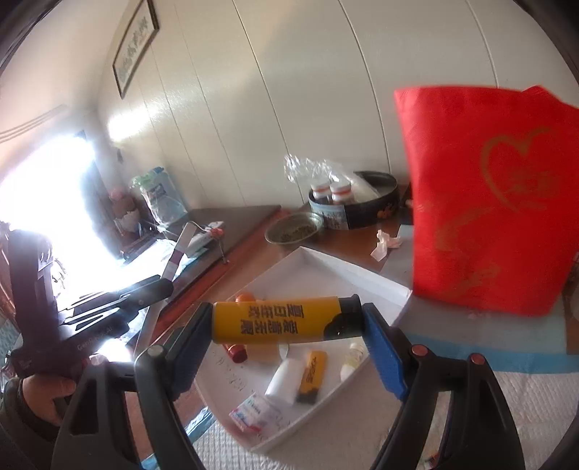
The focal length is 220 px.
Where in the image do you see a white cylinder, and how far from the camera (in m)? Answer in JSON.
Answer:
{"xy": [286, 380], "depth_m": 0.234}

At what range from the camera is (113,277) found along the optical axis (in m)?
0.99

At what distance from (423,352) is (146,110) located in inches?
77.15

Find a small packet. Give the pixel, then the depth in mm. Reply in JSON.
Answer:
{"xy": [253, 409], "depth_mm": 210}

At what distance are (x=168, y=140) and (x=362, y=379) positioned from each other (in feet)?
5.51

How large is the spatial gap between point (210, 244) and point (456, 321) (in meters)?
0.87

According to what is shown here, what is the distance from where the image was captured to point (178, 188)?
1580 mm

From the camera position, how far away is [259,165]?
0.96m

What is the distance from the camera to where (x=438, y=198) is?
19.9 cm

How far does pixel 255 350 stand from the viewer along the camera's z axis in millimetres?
278

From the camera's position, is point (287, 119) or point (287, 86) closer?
point (287, 86)

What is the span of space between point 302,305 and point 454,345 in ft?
0.87

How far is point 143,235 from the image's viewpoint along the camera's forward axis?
2199 mm

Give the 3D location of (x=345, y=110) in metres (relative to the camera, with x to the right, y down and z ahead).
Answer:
(0.185, -0.425, 0.600)

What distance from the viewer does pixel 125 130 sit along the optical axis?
1.68 metres

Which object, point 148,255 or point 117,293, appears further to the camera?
point 148,255

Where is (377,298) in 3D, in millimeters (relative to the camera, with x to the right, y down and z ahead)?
(146, 88, 334)

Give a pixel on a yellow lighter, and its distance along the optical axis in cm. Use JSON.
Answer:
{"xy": [279, 320], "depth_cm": 9.9}

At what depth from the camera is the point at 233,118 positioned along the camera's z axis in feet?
2.87

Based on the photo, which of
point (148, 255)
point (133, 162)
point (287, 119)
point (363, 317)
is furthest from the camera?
point (133, 162)
